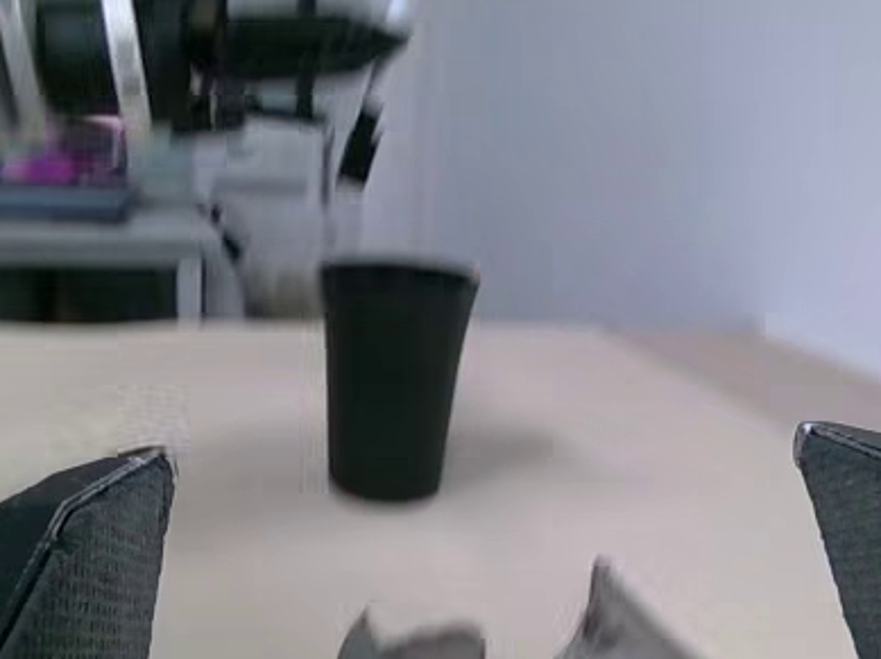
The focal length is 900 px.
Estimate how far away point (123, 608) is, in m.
0.082
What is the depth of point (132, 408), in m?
0.549
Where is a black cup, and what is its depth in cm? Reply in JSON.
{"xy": [390, 420], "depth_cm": 43.3}
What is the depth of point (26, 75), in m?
0.347
